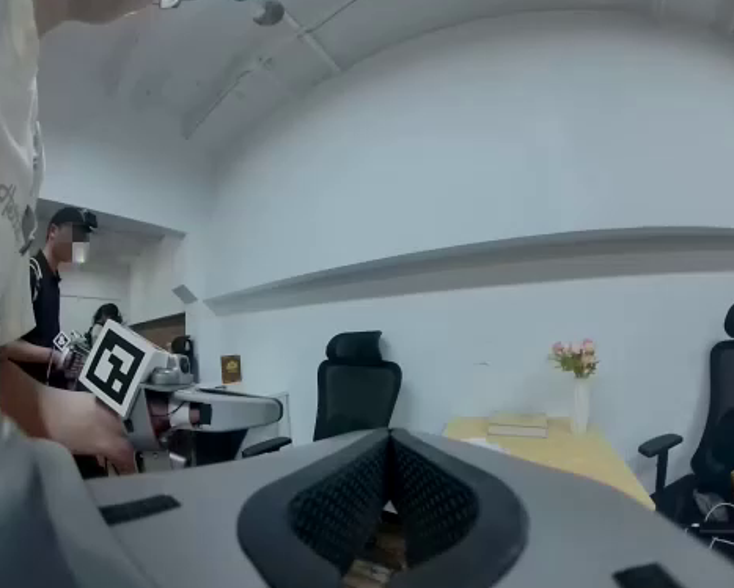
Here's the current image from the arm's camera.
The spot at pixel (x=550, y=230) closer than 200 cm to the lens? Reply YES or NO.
YES
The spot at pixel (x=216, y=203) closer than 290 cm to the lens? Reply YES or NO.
YES
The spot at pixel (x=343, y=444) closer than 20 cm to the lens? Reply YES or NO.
YES
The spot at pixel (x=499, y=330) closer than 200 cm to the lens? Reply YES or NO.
YES
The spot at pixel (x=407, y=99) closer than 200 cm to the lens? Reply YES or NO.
YES
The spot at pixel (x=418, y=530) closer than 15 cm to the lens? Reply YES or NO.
YES
